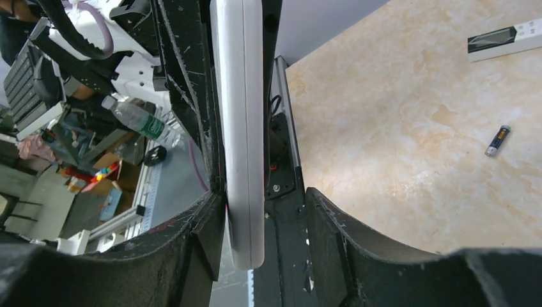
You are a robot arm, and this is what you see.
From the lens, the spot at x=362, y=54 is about 56.0 cm away.
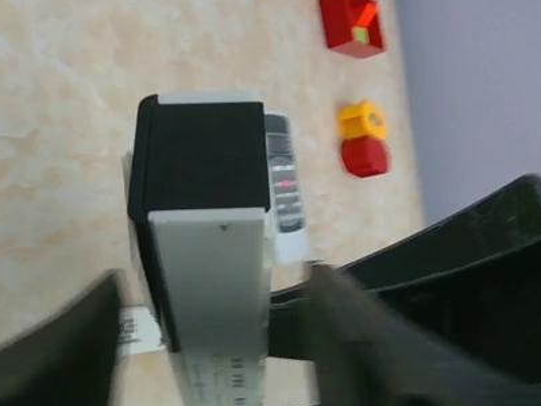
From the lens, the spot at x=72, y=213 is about 33.4 cm away.
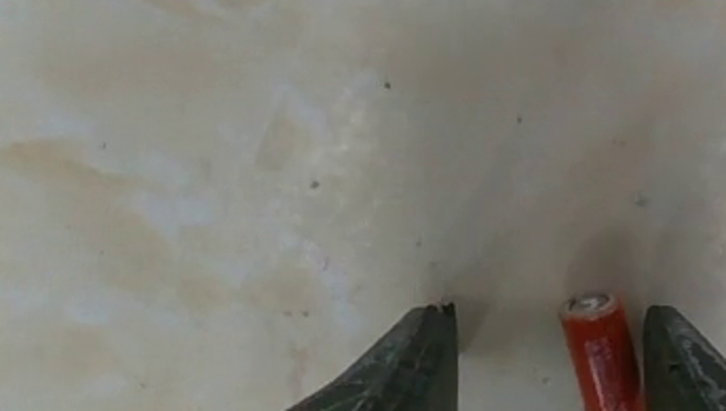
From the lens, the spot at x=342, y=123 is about 14.6 cm away.
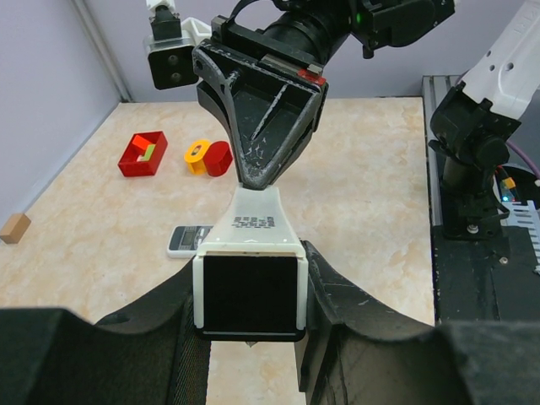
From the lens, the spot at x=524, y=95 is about 40.6 cm away.
